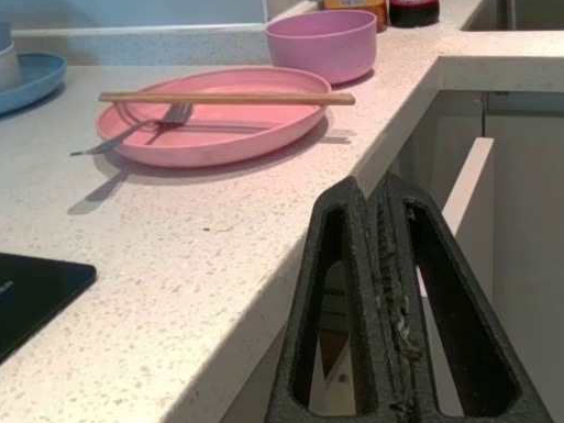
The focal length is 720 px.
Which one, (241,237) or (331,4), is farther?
(331,4)

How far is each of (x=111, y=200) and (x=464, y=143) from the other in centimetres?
46.7

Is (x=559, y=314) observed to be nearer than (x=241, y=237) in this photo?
No

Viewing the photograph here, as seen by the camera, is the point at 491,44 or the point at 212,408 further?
the point at 491,44

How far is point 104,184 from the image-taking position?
557mm

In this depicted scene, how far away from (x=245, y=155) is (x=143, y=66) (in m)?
0.380

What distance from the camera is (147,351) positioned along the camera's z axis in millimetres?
357

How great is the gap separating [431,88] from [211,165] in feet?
0.983

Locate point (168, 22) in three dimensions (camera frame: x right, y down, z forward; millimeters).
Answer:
(-135, -226, 865)

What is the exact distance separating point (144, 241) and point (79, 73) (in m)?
0.487

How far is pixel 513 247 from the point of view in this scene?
879 millimetres

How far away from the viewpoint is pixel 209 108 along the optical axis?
676mm

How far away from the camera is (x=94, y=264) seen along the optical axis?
0.442 meters

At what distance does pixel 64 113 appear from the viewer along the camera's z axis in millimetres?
736

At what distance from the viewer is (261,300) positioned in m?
0.394

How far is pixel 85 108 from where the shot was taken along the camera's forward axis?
29.34 inches

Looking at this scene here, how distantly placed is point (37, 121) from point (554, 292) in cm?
64.0

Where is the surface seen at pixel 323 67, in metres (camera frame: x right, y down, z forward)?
(0.041, -0.142, 0.707)

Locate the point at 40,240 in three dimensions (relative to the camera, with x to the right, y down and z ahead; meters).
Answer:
(-0.161, 0.019, 0.482)

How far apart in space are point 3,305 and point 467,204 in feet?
1.309

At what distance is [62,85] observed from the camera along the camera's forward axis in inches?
33.10
